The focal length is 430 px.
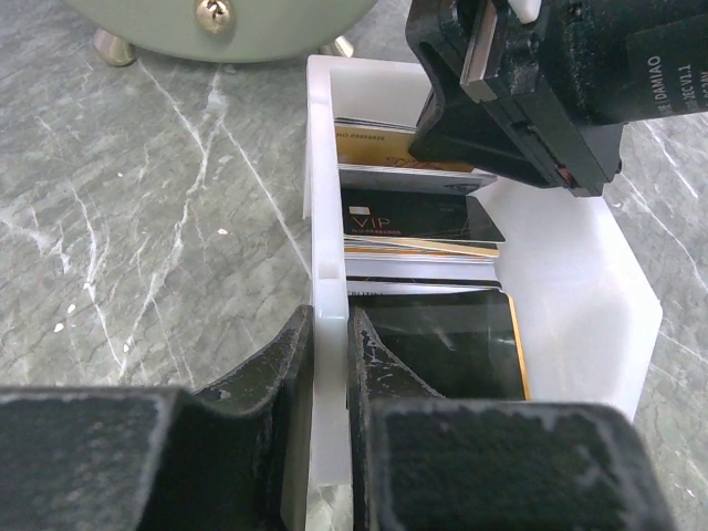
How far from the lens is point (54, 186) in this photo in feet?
0.816

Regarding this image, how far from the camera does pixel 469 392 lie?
0.183 metres

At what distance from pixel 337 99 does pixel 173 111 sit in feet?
0.447

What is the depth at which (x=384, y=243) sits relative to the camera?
0.212 m

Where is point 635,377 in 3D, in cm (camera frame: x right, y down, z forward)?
(10.2, 3.9, 15.5)

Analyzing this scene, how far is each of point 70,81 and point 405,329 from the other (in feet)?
0.922

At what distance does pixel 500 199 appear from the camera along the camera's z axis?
225 mm

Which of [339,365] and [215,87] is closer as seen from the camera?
[339,365]

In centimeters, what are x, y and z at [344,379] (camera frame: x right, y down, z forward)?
(-0.3, 3.5, 13.6)

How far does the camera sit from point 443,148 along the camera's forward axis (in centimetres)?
19.3

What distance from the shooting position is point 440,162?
0.696 ft

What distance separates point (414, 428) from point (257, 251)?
22.0 cm

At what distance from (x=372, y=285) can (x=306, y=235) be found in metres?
0.065

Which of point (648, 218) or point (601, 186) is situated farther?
point (648, 218)

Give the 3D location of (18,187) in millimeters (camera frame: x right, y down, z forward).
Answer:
(-192, -46, 246)

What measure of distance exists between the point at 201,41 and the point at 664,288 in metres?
0.325

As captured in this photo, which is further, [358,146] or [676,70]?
[358,146]

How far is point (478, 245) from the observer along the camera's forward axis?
22.0cm

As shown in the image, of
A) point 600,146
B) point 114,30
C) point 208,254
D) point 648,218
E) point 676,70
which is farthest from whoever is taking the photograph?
point 648,218

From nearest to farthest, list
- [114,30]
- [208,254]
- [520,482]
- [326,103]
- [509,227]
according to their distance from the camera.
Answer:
[520,482]
[326,103]
[509,227]
[208,254]
[114,30]

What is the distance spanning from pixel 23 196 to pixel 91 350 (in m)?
0.107

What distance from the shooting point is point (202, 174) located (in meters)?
0.264

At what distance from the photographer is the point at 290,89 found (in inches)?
12.16
